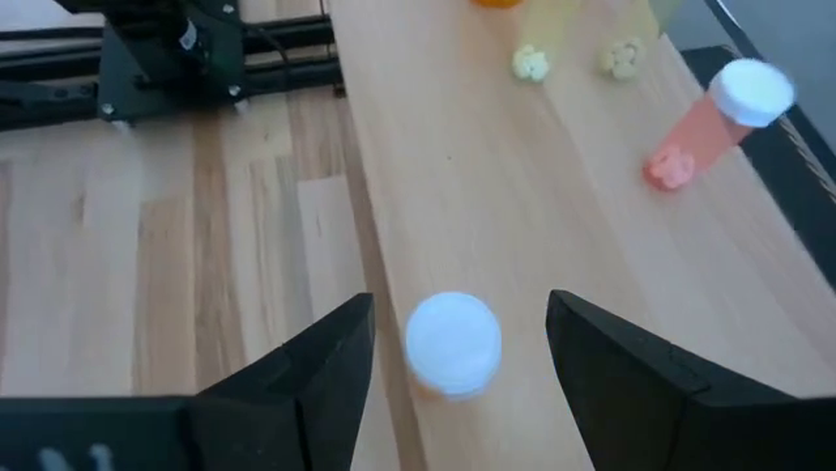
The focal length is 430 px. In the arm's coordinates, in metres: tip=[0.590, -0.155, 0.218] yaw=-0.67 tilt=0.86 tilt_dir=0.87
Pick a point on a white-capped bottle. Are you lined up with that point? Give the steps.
White-capped bottle: pixel (453, 343)
Going straight down, the gripper lands at: (460, 319)
Gap right in the picture ≈ -0.002 m
Gap up in the picture ≈ -0.007 m
Picture right, in the arm's axes = (cos(yaw), sin(yaw)) = (cos(-0.67), sin(-0.67)) = (0.784, -0.621)
Picture up, in the arm's axes = (-sin(yaw), cos(yaw)) = (0.621, 0.784)
Move = gap right × picture right + gap up × picture up = -0.002 × (0.784, -0.621) + (-0.007) × (0.621, 0.784) = (-0.006, -0.004) m
Target = tip + move = (0.590, -0.155) + (-0.006, -0.004) = (0.584, -0.159) m
Distance to move = √((-0.006)² + (-0.004)²) = 0.007 m
Lined up (within 0.02 m)? 0.007 < 0.02, so yes
